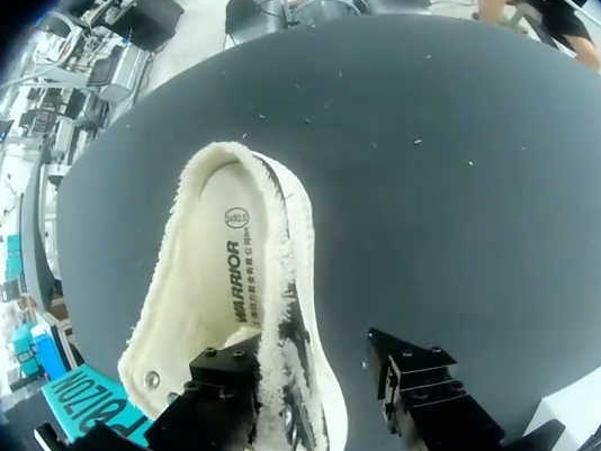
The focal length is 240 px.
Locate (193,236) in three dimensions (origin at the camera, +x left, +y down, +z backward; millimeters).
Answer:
(61, 5, -126)

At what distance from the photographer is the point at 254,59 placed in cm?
16.5

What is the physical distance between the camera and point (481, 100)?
0.384 feet

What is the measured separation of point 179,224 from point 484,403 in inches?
10.41

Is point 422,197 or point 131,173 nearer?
point 422,197

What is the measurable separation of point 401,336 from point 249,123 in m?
0.18

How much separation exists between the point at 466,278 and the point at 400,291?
0.05 metres

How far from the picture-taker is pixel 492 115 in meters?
0.12

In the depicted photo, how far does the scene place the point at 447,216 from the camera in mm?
127

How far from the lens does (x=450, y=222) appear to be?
0.414 feet

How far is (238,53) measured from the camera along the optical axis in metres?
0.17

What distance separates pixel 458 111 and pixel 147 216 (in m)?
0.27

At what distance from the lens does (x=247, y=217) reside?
12.9cm

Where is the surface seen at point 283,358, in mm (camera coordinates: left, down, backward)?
(7, 45, -73)

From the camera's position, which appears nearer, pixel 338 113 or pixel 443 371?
pixel 443 371

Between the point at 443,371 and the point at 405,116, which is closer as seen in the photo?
the point at 443,371

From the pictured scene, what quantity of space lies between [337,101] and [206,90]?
0.12 meters

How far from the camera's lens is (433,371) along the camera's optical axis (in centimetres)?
6.3

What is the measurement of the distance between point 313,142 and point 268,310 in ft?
0.36

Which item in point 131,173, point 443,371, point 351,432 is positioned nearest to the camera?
point 443,371

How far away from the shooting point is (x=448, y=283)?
12.6cm

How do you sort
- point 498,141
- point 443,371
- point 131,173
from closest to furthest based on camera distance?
point 443,371 < point 498,141 < point 131,173

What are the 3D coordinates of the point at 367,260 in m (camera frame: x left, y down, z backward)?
(-0.041, 0.021, -0.141)
